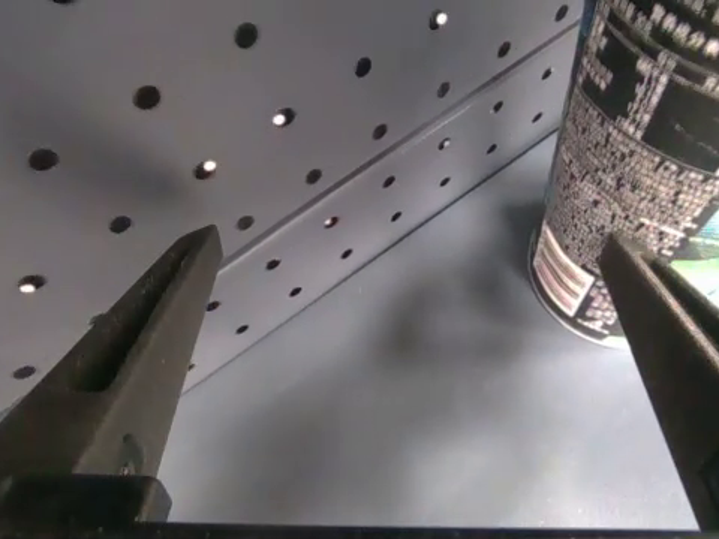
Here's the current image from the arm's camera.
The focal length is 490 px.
[request] Guess how far the point at x=158, y=334 is from the lens. A rough figure will do.
[reply] 90 mm
[request] Guess how far the point at x=126, y=328 is from the lens. A rough figure will do.
[reply] 90 mm
[request] Guess how far the point at x=5, y=431 is from the lens. A rough figure will do.
[reply] 70 mm
[request] Guess how far the point at x=685, y=312 is from the lens. A rough figure will do.
[reply] 93 mm
[request] Guess how far the point at x=694, y=354 is from the lens. A rough figure will do.
[reply] 85 mm
[request] Guess how far the point at x=96, y=481 is from the lens. A rough figure will do.
[reply] 64 mm
